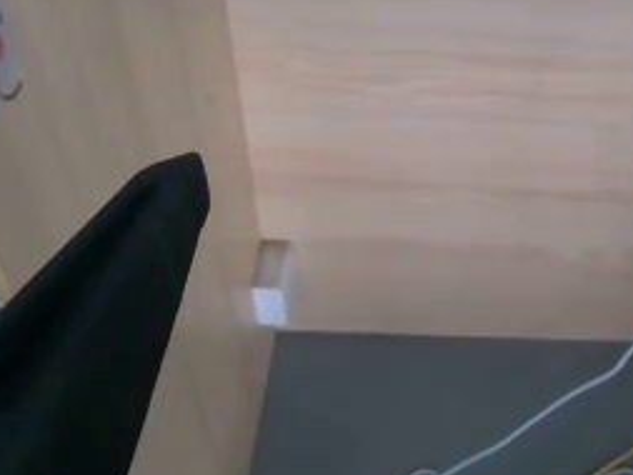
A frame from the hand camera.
**I'm trying to tell which is farther from the camera, the surface at <501, 411> or the surface at <496, 51>. Answer in JSON.**
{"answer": "surface at <501, 411>"}

**Compute the depth of the surface at <366, 38> in camera coordinates. (Unit: centimetres) Answer in JSON.**
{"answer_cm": 89.3}

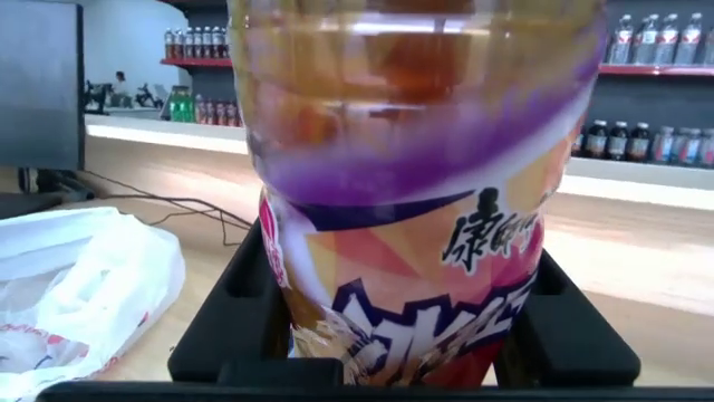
**I'm trying to tell which is farther from the camera, the surface at <67, 304> or the surface at <638, 293>. Answer in JSON.**
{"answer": "surface at <638, 293>"}

**Compute the depth of the surface at <202, 367> in camera coordinates. (Unit: centimetres) Answer in JSON.**
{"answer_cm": 6.4}

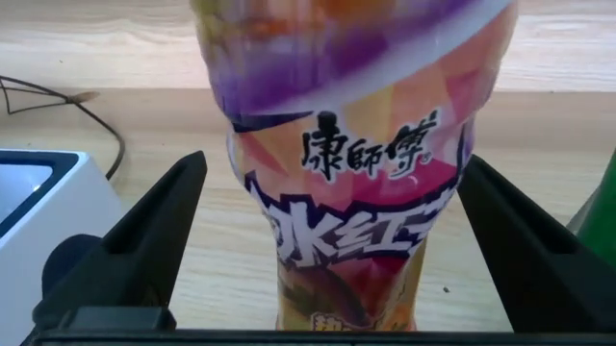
**I'm trying to tell which is farther from the camera, the surface at <64, 162> or the surface at <503, 284>. Answer in JSON.**
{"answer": "surface at <64, 162>"}

**Compute the depth of the surface at <519, 104> in camera coordinates. (Unit: centimetres) Answer in JSON.**
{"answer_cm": 35.8}

